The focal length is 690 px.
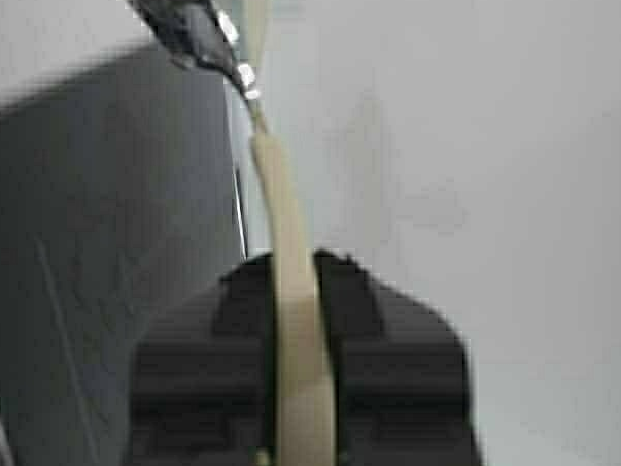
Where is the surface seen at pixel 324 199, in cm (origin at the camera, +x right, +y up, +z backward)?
(2.1, 4.8, -98.6)

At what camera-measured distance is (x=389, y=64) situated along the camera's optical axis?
88.6cm

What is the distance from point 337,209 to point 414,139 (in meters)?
0.152

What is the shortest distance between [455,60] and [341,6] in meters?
0.160

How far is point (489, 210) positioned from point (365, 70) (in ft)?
0.874

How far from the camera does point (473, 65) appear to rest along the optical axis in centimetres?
87.6

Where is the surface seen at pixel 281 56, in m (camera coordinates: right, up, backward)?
(-0.037, 0.230, -0.895)

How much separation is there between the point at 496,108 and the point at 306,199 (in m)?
0.285

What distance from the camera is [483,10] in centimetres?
84.5

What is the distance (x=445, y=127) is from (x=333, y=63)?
17.2cm

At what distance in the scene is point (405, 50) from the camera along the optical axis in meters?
0.876

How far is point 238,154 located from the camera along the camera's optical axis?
2.751 feet

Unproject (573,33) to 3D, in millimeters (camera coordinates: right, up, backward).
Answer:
(324, 246, -847)

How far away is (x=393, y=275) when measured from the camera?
1034 mm

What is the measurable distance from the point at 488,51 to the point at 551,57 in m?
0.079

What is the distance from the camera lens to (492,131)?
0.912 meters

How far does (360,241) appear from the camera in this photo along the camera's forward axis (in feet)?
3.326

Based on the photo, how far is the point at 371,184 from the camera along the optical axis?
0.967m
